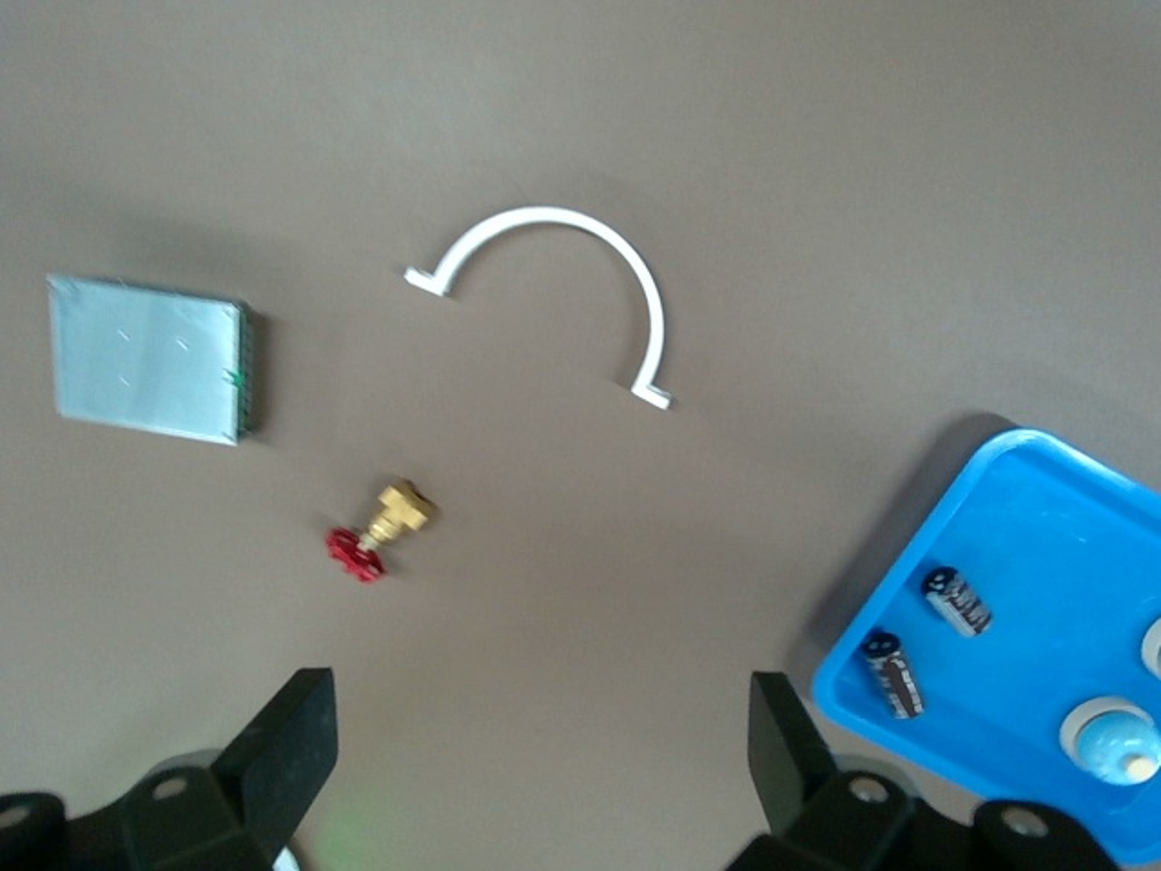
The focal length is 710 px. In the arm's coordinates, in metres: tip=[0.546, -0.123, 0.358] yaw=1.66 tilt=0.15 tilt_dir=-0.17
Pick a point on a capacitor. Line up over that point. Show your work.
Capacitor: at (884, 657)
Where the gripper would land: (590, 413)
Gap right in the picture: about 0.217 m
Gap up in the picture: about -0.185 m
Picture right, in the arm's axes = (cos(yaw), sin(yaw)) = (cos(1.66), sin(1.66)) = (-0.089, 0.996)
Picture up, in the arm's axes = (-sin(yaw), cos(yaw)) = (-0.996, -0.089)
Move = gap right * picture right + gap up * picture up = 0.217 * (-0.089, 0.996) + (-0.185) * (-0.996, -0.089) = (0.165, 0.233) m
New position = tip + move = (0.546, -0.123) + (0.165, 0.233) = (0.711, 0.110) m
Length of the move = sqrt(0.165^2 + 0.233^2) = 0.286 m
Lined up to begin with (within 0.02 m)? 0.286 >= 0.02, so no
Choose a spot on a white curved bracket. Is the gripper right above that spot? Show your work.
White curved bracket: at (438, 282)
Where the gripper would land: (590, 413)
Gap right in the picture: about -0.100 m
Gap up in the picture: about 0.096 m
Picture right, in the arm's axes = (cos(yaw), sin(yaw)) = (cos(1.66), sin(1.66)) = (-0.089, 0.996)
Picture up, in the arm's axes = (-sin(yaw), cos(yaw)) = (-0.996, -0.089)
Move = gap right * picture right + gap up * picture up = -0.100 * (-0.089, 0.996) + 0.096 * (-0.996, -0.089) = (-0.087, -0.108) m
New position = tip + move = (0.546, -0.123) + (-0.087, -0.108) = (0.459, -0.231) m
Length of the move = sqrt((-0.087)^2 + (-0.108)^2) = 0.139 m
Lined up (within 0.02 m)? 0.139 >= 0.02, so no
